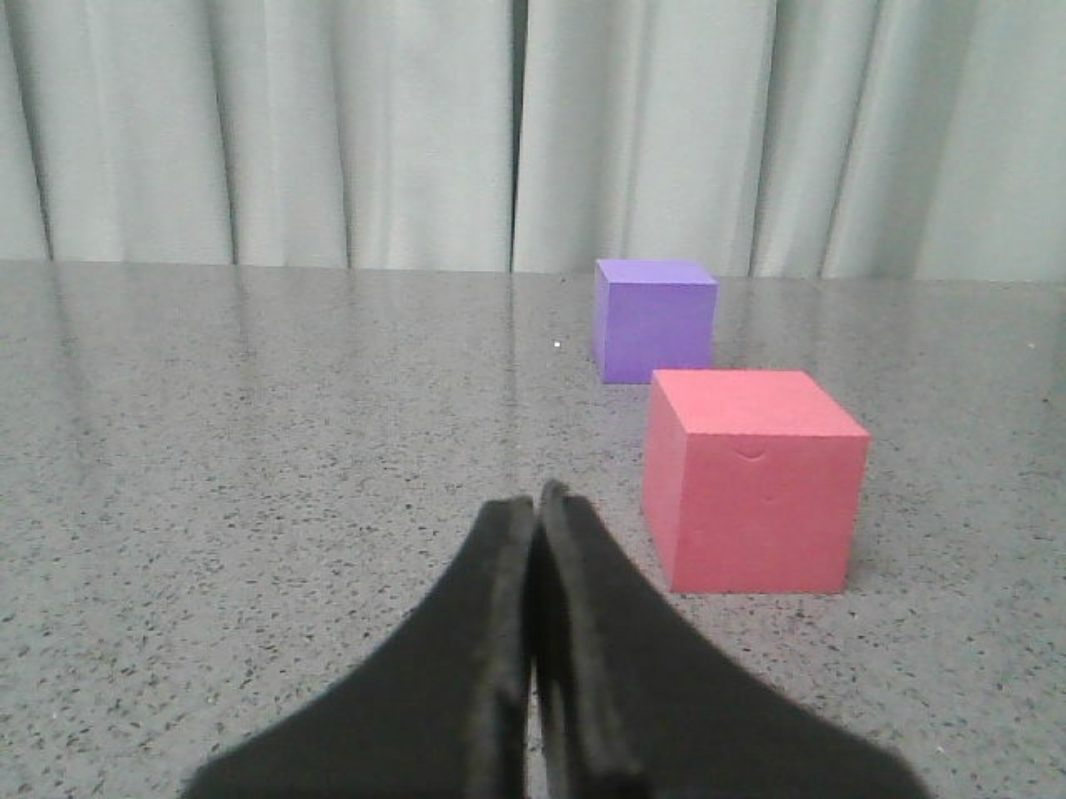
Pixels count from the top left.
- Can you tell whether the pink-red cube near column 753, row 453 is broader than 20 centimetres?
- no
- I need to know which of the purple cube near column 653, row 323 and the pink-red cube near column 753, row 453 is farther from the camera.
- the purple cube
